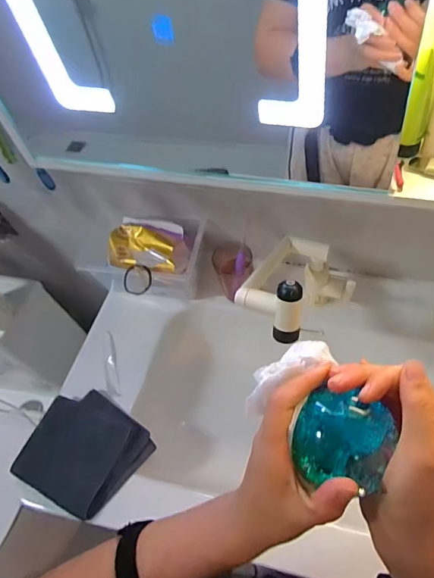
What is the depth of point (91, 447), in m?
0.65
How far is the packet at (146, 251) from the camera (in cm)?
74.9
